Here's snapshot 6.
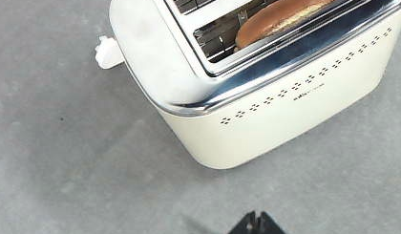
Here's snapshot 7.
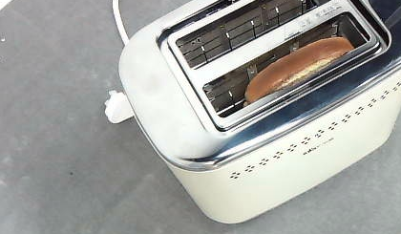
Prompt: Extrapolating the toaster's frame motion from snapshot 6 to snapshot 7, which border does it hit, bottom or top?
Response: bottom

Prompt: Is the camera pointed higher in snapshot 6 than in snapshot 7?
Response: no

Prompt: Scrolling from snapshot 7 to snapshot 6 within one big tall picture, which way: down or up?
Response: down

